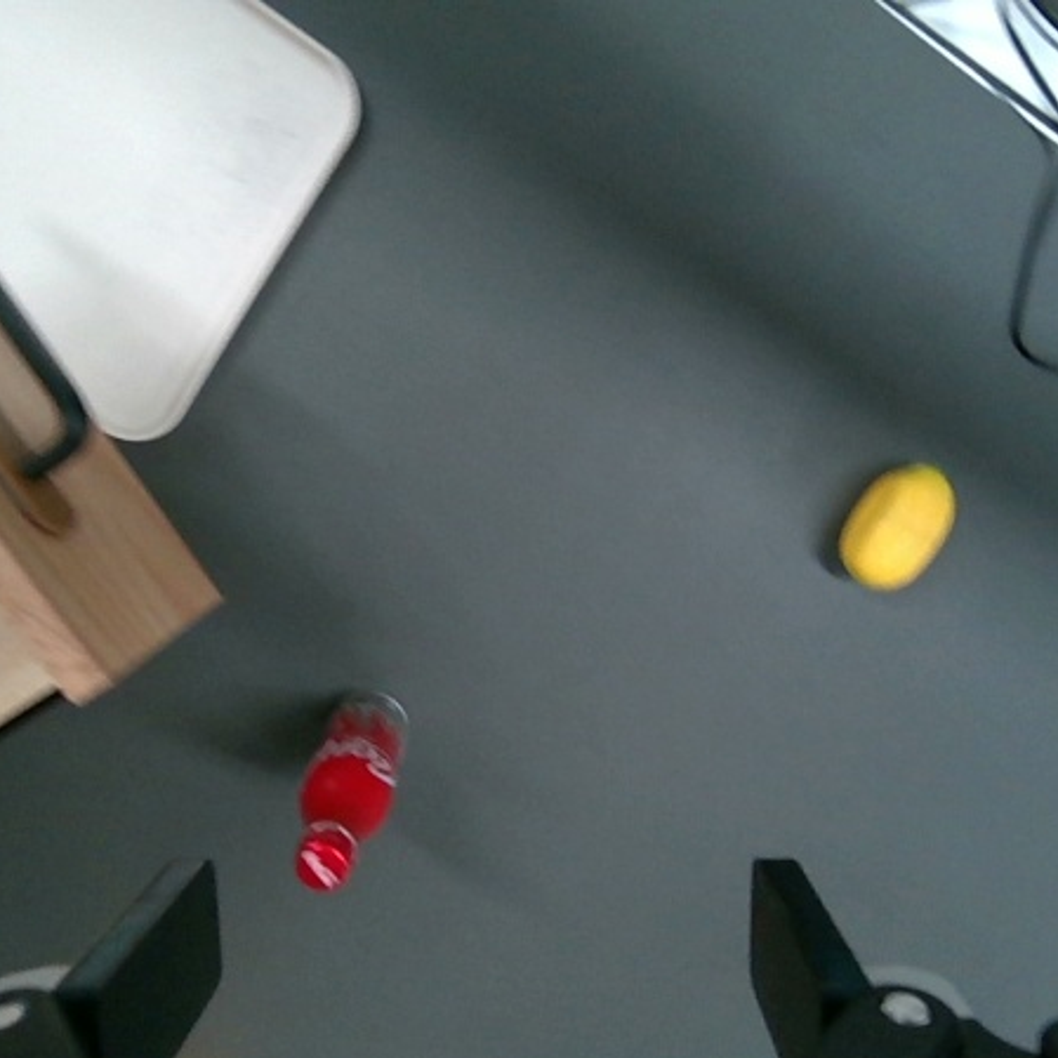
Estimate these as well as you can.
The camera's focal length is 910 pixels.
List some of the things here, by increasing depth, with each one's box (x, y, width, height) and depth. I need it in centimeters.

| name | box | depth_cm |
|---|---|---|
| red soda bottle | [297, 693, 111, 198] | 50.3 |
| yellow lemon | [839, 464, 118, 127] | 57.6 |

